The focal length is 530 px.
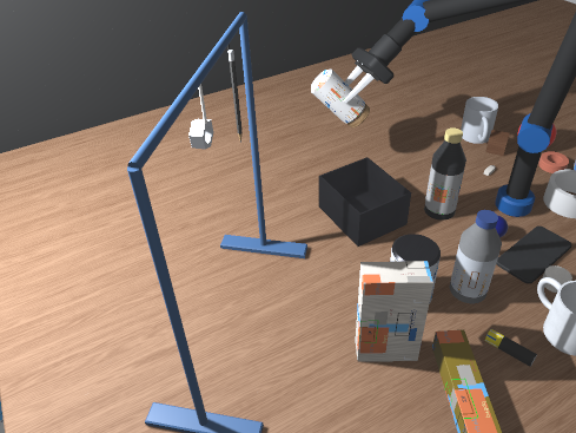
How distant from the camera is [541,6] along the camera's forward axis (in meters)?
1.841

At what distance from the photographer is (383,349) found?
0.781 meters

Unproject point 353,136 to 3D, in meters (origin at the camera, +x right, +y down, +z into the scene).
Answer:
(0.158, -0.193, 1.263)

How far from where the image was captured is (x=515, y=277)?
914 mm

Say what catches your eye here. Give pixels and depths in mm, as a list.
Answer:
- nut [200,133]: 603 mm
- battery [510,347]: 790 mm
- jar [336,96]: 1043 mm

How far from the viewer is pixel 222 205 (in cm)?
108.7

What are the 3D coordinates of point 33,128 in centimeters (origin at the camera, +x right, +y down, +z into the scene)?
(-61.6, -21.4, 126.7)

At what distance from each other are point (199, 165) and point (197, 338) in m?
0.470

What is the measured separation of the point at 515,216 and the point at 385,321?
44.2cm

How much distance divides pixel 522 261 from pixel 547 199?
0.620 ft

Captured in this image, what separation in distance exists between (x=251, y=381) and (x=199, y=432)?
0.103 meters

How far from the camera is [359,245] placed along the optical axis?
3.231 ft

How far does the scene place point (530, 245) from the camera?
3.143 ft

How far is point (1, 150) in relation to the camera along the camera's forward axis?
49.66 inches

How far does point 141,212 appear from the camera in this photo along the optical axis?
18.61 inches
